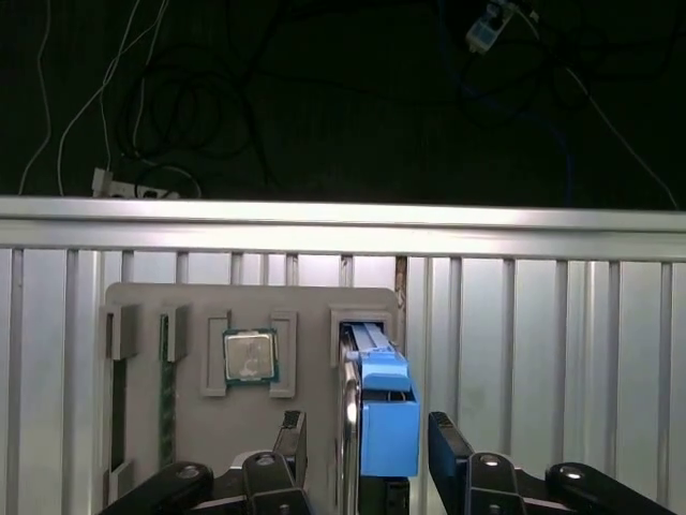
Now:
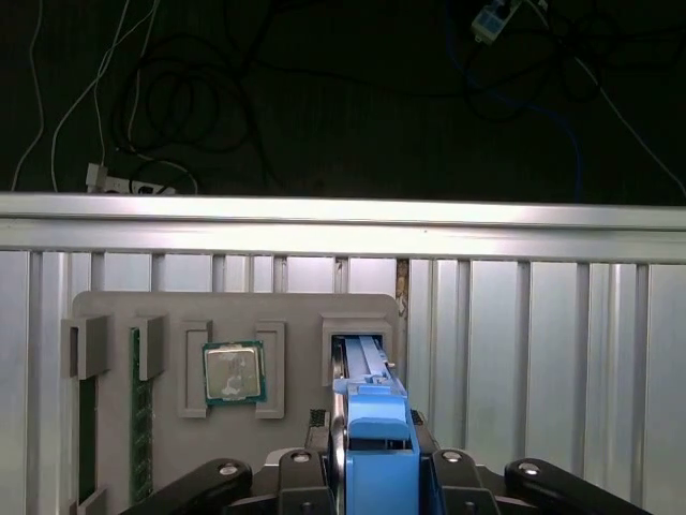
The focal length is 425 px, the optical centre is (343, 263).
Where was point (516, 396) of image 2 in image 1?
[502, 379]
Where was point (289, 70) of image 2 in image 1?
[290, 78]
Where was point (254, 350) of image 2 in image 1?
[269, 336]
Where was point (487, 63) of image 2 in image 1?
[480, 73]
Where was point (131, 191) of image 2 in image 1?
[136, 195]
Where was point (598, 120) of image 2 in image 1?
[588, 128]
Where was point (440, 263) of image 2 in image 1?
[434, 260]
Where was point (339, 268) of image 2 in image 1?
[344, 265]
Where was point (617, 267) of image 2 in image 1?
[592, 264]
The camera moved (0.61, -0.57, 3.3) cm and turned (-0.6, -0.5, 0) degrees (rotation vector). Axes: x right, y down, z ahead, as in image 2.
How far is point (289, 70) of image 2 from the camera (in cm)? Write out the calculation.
In image 1: (290, 78)
Lens distortion: small
Without the rotation = (290, 78) rotated by (0.6, 0.5, 0) degrees = (294, 73)
Parallax in x = 294 - 289 = 5 px, too small to triangulate
Depth by eye ~ 109.3 cm
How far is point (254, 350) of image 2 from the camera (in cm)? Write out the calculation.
In image 1: (269, 336)
Lens distortion: small
Without the rotation = (269, 336) rotated by (0.6, 0.5, 0) degrees = (273, 331)
Parallax in x = 273 - 254 = 19 px
Pixels from centre = 273 - 343 = -70 px
Depth = (focal length * move right - pixels from centre * move ahead) / parallax = (425 * 0.61 - (-70) * 3.3) / 19 = (259.25 - (-231)) / 19 = 490.25 / 19 = 25.8 cm
